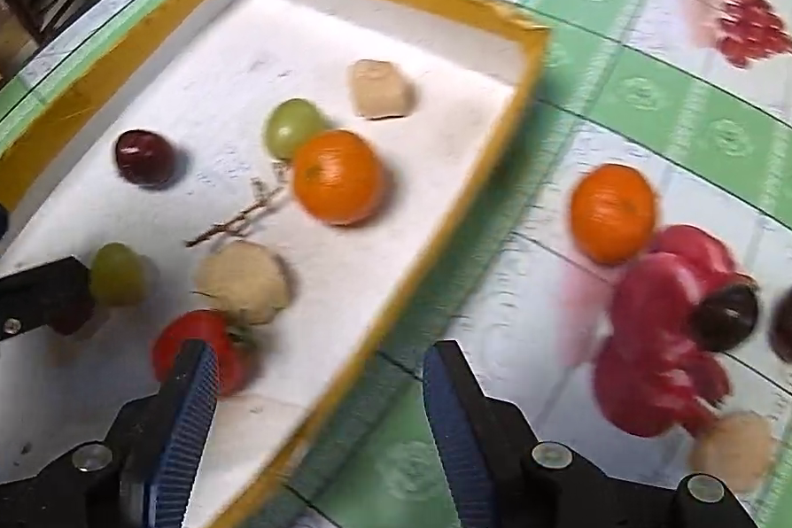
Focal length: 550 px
Query: If each object's y is its pixel distance from the top edge of the image, which is farther from zero, the beige cube @ column 383, row 91 or the tomato @ column 230, row 344?
Result: The tomato
Query: Which side of the tomato @ column 230, row 344 needs a block so the beige cube @ column 383, row 91 can't slide sideways into it, left or right, from the camera's view?
Result: Right
Query: If a tracker's offset is estimated x minus true x (rightward positive), and it put the estimate on the beige cube @ column 383, row 91 when the truth was the tomato @ column 230, row 344, is the offset negative or positive?
Result: Positive
